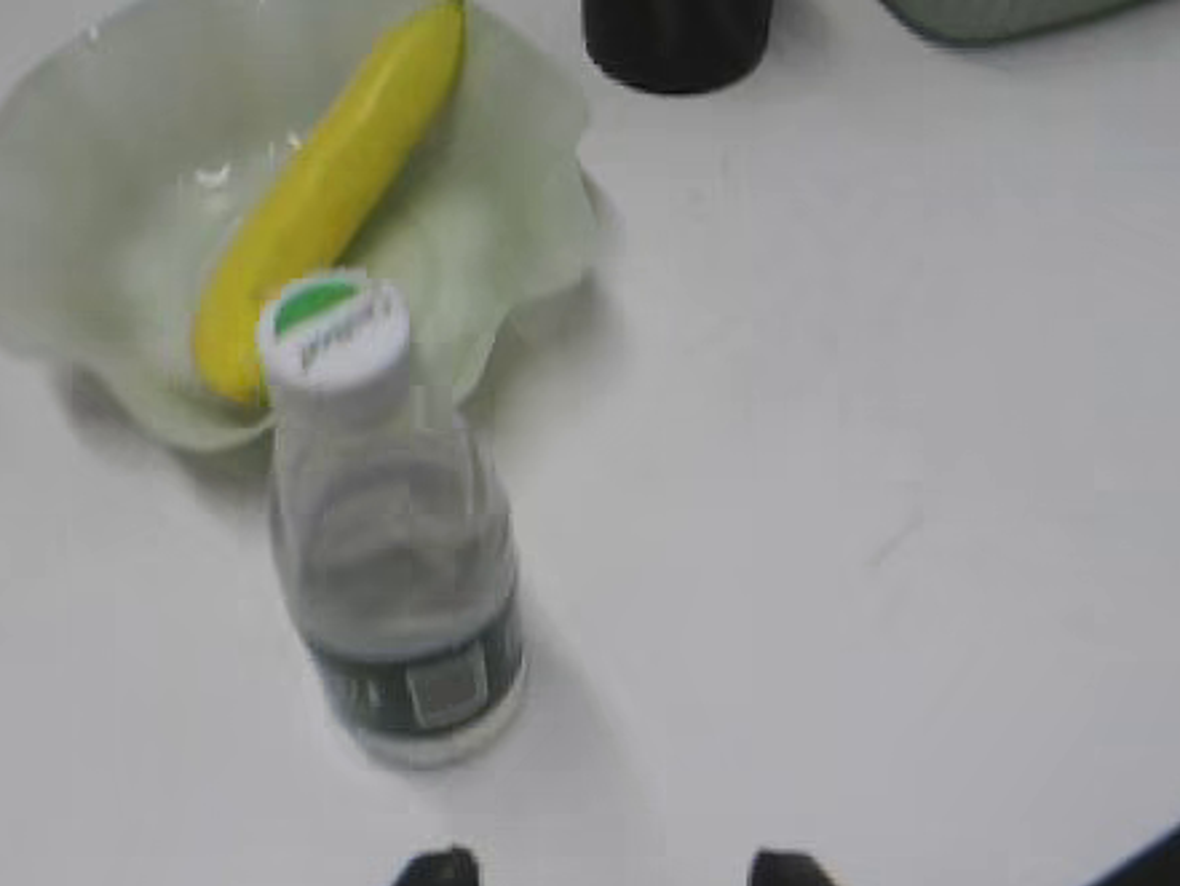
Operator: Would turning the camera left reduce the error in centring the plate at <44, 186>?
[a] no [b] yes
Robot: [b] yes
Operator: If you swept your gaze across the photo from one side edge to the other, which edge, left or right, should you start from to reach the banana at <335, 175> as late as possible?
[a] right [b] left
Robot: [a] right
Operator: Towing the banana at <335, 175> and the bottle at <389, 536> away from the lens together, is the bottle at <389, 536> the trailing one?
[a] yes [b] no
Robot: [a] yes
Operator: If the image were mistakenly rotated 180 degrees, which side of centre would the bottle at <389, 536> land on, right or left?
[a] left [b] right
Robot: [b] right
